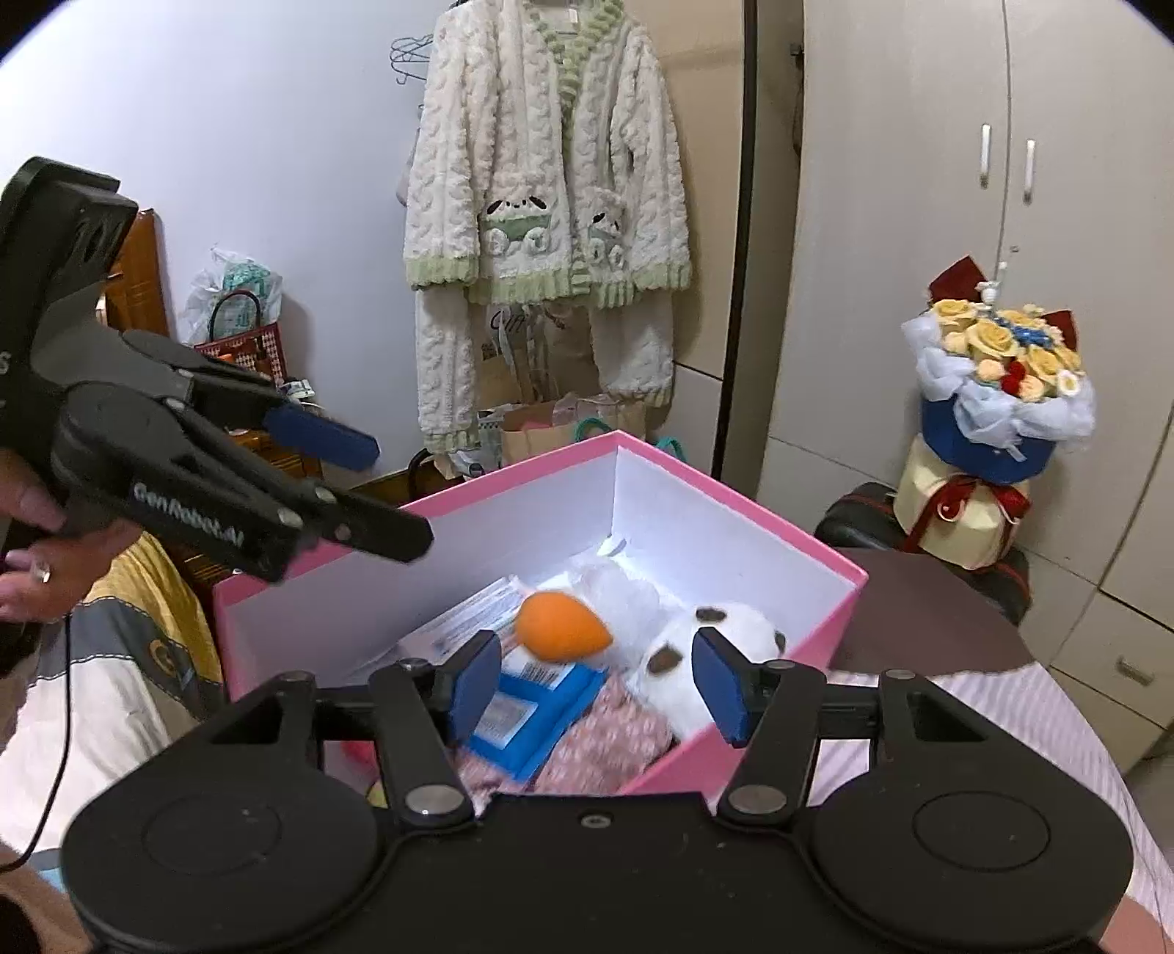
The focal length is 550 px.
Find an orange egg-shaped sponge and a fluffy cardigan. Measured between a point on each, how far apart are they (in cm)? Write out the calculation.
Orange egg-shaped sponge: pixel (556, 627), depth ≈ 29.8 cm
Fluffy cardigan: pixel (544, 187), depth ≈ 82.5 cm
Difference in the image plane ≈ 64.0 cm
Depth difference = 82.5 - 29.8 = 52.7 cm
Straight-line distance = √(difference in the image plane² + depth difference²) = √(64.0² + 52.7²) = 82.9 cm
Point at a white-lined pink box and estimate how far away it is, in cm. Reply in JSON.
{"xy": [706, 544], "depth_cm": 35.8}
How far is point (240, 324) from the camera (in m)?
1.056
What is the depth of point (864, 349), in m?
0.818
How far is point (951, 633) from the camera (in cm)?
37.9
